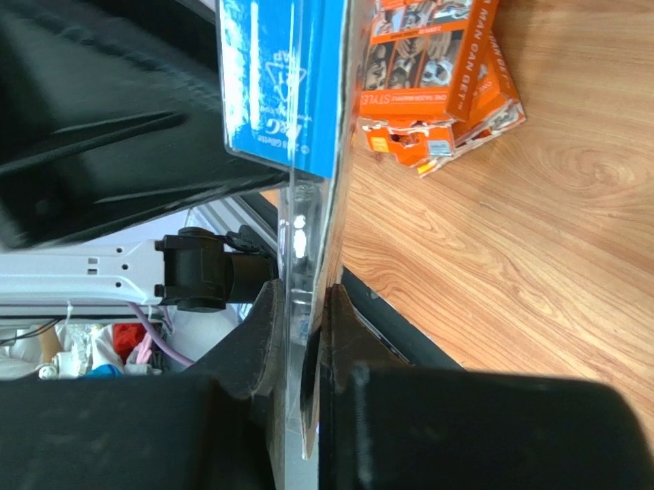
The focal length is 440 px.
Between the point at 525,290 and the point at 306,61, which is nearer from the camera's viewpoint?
the point at 306,61

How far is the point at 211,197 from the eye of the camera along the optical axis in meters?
0.11

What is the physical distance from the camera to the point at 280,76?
3.36 inches

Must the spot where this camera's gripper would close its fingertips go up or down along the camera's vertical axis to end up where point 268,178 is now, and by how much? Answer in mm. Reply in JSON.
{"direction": "up", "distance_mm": 33}

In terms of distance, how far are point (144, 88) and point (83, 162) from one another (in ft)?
0.10

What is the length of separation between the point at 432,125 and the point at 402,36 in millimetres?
80

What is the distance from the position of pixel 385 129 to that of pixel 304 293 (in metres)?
0.29

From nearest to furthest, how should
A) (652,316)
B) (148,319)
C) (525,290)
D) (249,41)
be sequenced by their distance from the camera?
1. (249,41)
2. (652,316)
3. (525,290)
4. (148,319)

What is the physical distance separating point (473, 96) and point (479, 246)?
0.363 ft

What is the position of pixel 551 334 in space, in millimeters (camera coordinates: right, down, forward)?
(146, 59, 295)

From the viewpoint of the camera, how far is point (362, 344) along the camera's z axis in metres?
0.09

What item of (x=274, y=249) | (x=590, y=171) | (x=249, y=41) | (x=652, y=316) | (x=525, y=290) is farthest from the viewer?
(x=274, y=249)

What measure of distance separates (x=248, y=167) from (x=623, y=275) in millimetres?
254

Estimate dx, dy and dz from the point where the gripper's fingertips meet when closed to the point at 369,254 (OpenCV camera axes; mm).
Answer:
(50, -7, 283)

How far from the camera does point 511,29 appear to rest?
0.34m

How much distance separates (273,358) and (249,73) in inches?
2.26

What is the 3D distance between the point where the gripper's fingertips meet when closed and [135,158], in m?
0.07

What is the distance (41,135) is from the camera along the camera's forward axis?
0.10 metres

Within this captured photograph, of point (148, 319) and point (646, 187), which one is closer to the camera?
point (646, 187)

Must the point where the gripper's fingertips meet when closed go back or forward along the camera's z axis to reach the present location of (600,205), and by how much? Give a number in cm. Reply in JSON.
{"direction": "forward", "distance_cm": 13.0}

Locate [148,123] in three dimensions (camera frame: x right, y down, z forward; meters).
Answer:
(-0.041, -0.028, 0.097)

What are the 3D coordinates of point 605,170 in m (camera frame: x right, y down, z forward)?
(0.171, -0.046, 0.278)

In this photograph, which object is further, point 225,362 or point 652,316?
point 652,316

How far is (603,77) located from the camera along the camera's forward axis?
0.28 metres

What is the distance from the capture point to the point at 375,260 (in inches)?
16.74

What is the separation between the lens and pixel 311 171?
0.10 meters

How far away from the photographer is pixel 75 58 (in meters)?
0.09
